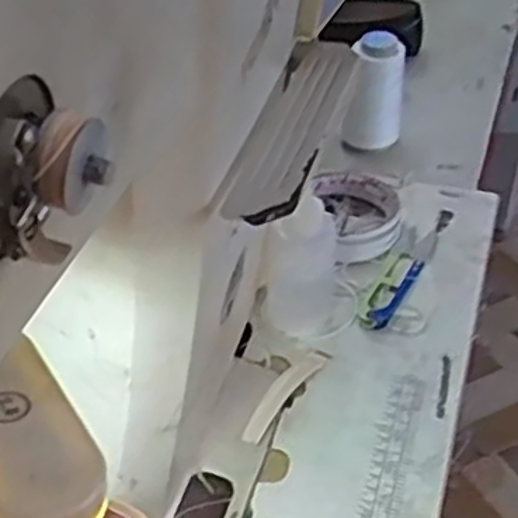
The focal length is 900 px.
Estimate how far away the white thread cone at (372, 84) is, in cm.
78.0
